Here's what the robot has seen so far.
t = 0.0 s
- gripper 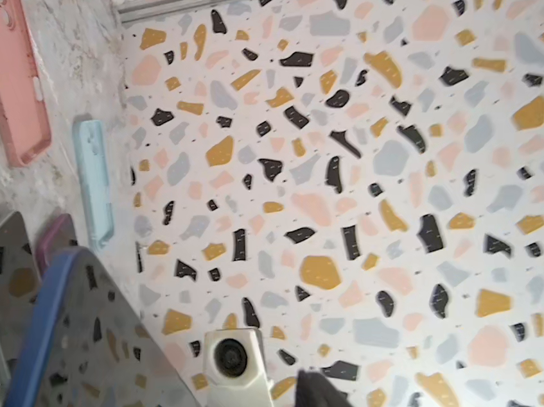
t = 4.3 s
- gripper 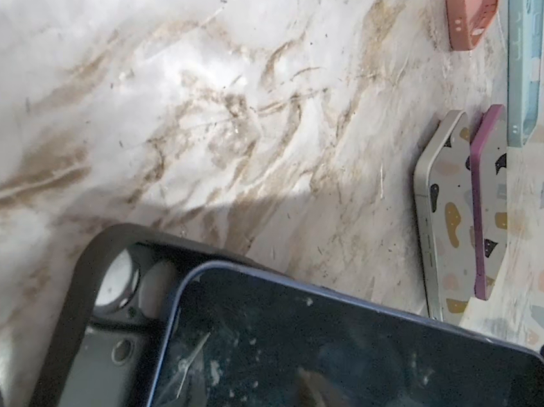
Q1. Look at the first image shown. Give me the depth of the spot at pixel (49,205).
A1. 38.3 cm.

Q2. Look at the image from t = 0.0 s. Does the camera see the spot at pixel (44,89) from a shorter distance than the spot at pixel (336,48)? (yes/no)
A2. Yes.

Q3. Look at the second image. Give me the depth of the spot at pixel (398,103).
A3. 25.5 cm.

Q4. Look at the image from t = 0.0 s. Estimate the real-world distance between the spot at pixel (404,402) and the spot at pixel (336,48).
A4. 54.9 cm.

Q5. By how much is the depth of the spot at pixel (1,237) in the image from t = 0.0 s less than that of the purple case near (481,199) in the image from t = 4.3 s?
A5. 9.2 cm.

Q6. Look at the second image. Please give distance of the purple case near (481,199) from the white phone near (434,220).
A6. 10.2 cm.

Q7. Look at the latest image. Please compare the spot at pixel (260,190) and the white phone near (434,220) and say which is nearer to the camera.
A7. The spot at pixel (260,190).

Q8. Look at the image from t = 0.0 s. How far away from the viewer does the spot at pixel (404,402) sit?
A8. 79.5 cm.

